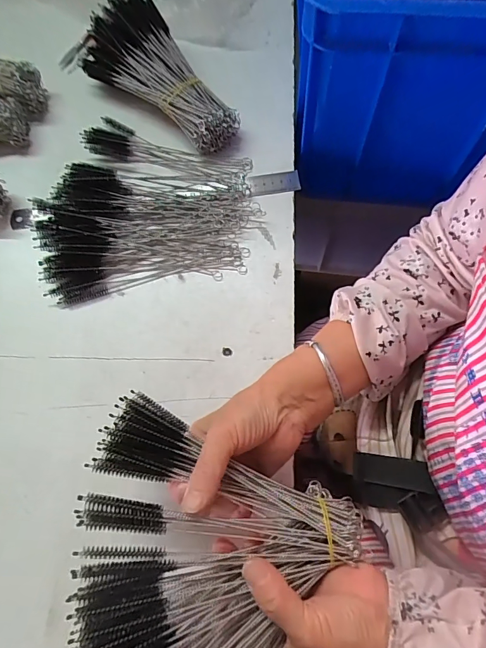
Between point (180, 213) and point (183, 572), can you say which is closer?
point (183, 572)

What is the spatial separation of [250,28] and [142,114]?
19.0 centimetres

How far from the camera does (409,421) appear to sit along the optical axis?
0.336m

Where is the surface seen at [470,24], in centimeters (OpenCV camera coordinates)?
(17.3, -22.8, 30.1)

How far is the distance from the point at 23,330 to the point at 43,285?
5.0 centimetres

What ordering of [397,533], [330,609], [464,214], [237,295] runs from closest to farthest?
[330,609] → [464,214] → [397,533] → [237,295]

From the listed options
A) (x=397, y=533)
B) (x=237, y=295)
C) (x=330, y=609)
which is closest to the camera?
(x=330, y=609)

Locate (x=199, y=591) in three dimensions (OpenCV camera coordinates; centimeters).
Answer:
(-2.8, 17.3, 25.5)

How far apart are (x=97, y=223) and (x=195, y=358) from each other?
178mm

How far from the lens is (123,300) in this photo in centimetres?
41.5

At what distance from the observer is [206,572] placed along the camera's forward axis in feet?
0.858

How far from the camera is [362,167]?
47.7cm

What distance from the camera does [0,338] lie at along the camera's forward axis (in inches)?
16.08

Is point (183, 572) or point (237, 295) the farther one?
point (237, 295)

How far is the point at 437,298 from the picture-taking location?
0.320m

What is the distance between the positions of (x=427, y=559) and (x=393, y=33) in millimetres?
430

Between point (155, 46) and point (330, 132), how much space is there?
22.2 cm

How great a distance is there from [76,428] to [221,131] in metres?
0.348

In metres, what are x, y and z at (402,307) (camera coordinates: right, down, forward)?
(0.129, -0.013, 0.320)

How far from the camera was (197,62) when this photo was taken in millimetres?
554

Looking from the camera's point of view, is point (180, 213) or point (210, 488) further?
point (180, 213)

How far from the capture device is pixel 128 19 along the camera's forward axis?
0.439 meters

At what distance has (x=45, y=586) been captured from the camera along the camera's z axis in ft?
1.105
